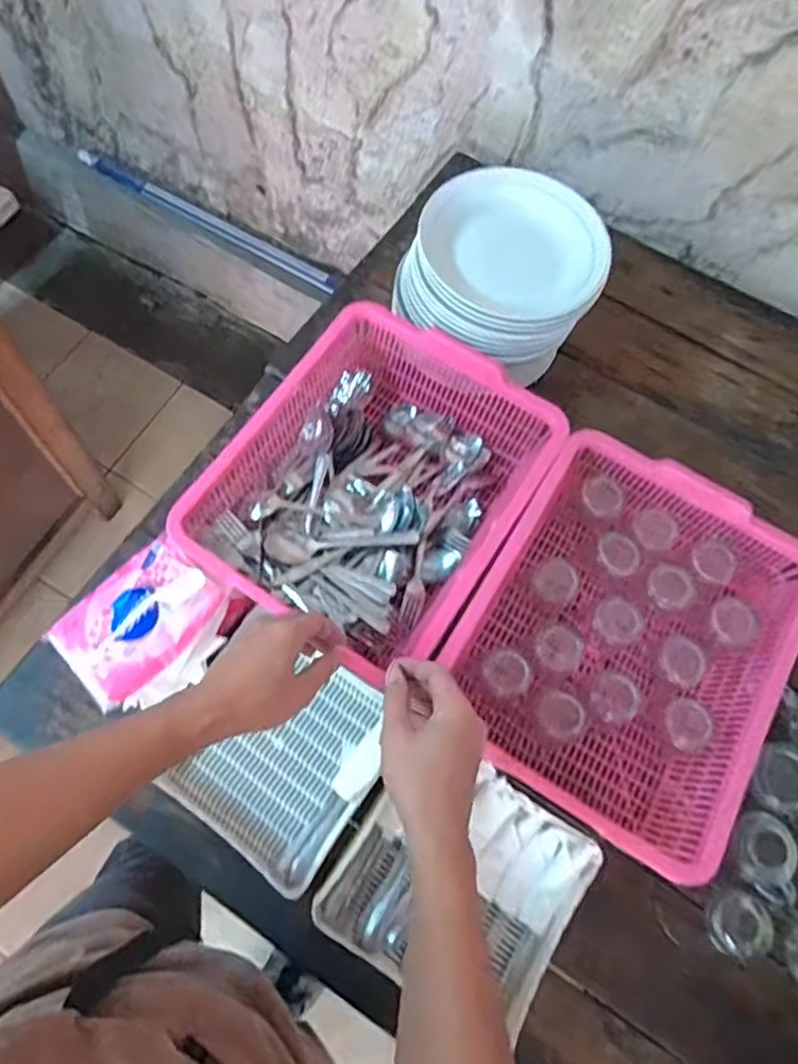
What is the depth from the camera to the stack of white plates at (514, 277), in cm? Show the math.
Edges: (421, 211), (592, 307)
Real size across the line of sight ≈ 24.6 cm
Size in the image = sqrt((592 - 421)^2 + (307 - 211)^2) = 196 px
Focal length ≈ 670 px
Distance from the camera = focal length * real size / size in the image = 670 * 24.6 / 196 = 84.1 cm
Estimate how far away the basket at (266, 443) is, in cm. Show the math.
Edges: (458, 341), (278, 612)
Real size across the line of sight ≈ 38.3 cm
Size in the image = sqrt((458 - 278)^2 + (612 - 341)^2) = 325 px
Distance from the camera = focal length * real size / size in the image = 670 * 38.3 / 325 = 79.0 cm
